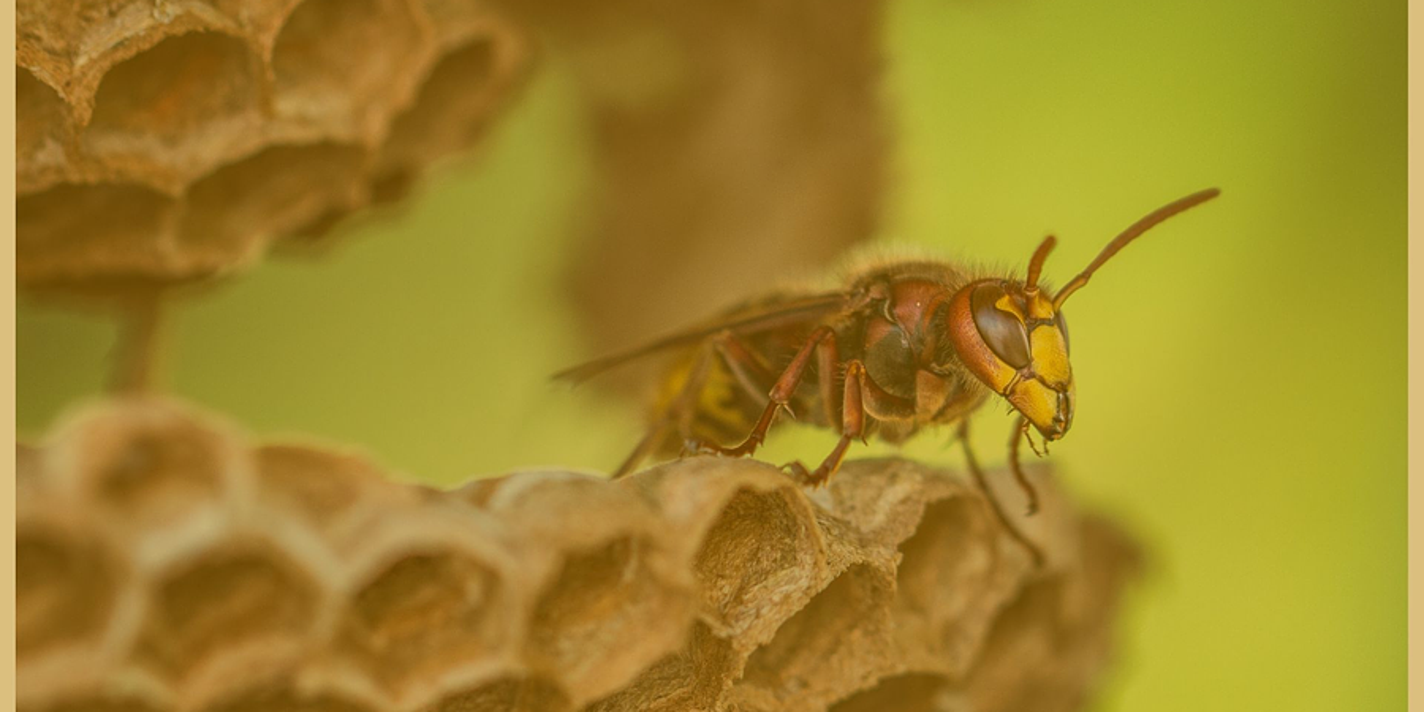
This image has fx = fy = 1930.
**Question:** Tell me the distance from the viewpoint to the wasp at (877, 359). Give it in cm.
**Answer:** Looks like 8.0cm.

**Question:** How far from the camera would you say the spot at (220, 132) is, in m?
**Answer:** Depth: 0.076m.

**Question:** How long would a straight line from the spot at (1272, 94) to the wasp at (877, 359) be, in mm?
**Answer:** Roughly 22mm in a straight line.

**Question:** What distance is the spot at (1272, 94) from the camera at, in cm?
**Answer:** It's roughly 8.5cm from the lens.

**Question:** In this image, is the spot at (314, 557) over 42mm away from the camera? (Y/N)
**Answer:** Y

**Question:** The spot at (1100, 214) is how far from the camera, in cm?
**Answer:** 8.7cm or so.

